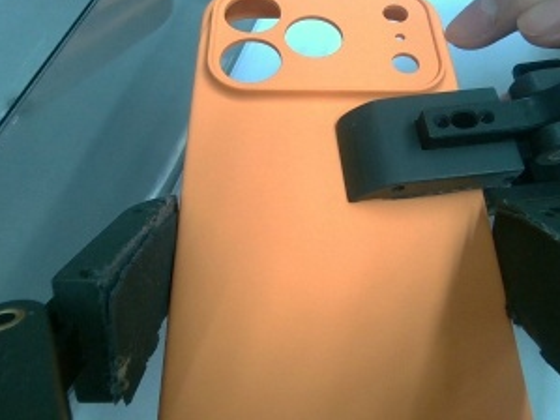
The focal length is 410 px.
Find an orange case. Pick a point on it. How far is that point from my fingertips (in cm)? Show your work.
Where the fingertips would meet: at (334, 222), depth ≈ 11.4 cm
Orange case: at (339, 321), depth ≈ 8.2 cm
Forward = object depth - fingertip depth = 8.2 - 11.4 = -3.2 cm
Right of the fingertips ≈ -0.2 cm
Down from the fingertips ≈ 1.8 cm
Distance = √(forward² + right² + down²) = √((-3.2)² + (-0.2)² + 1.8²) = 3.7 cm
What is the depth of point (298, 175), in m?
0.091
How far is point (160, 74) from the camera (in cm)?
19.9
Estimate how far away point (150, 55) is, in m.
0.203
